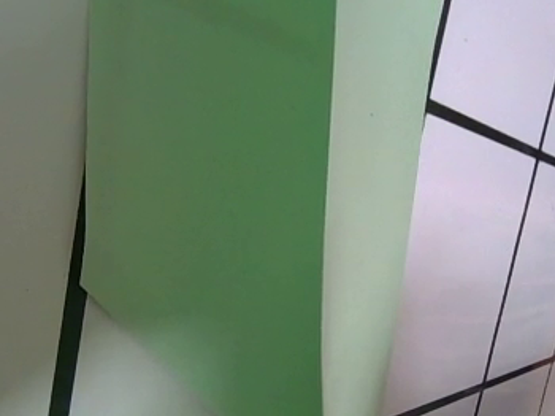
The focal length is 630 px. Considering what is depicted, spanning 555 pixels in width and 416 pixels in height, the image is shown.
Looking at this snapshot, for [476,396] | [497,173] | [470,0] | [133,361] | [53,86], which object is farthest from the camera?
[476,396]

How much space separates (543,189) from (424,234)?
0.10 meters

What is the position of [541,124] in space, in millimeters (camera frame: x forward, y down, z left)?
(247, -33, -105)

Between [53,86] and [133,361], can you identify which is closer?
[53,86]

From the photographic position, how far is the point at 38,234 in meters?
0.10

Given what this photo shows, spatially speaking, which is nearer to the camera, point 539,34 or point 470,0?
point 470,0

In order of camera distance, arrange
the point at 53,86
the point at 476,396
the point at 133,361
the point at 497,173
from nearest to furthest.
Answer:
the point at 53,86 < the point at 133,361 < the point at 497,173 < the point at 476,396

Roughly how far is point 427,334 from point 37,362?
14.0cm

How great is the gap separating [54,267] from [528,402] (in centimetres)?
28.9

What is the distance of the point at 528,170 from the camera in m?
0.25

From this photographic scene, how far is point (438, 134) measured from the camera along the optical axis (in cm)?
18.6

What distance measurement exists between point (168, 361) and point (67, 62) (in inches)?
2.25

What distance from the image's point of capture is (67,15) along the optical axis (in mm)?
96

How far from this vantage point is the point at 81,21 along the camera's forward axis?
0.321ft

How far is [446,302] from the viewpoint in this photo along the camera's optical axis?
0.21 meters

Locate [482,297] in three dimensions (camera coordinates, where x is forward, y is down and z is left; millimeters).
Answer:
(238, 35, -80)

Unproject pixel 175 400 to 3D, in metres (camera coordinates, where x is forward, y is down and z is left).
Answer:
(0.127, 0.039, 0.021)

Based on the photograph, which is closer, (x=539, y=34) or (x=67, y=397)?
(x=67, y=397)

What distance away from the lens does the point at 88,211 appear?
0.10 metres

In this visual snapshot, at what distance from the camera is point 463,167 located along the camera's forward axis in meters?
0.20

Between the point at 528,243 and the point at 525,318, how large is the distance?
4.1cm

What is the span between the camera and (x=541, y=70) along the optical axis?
9.30 inches
